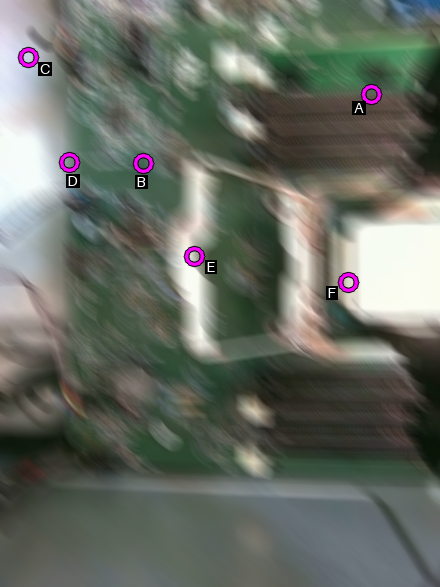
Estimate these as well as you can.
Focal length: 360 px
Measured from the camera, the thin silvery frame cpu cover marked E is 0.110 m away.
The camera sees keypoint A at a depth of 0.151 m.
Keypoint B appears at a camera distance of 0.165 m.
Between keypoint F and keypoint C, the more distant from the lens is keypoint C.
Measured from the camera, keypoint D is 0.182 m away.
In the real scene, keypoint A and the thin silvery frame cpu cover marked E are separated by 0.110 m, point to point.
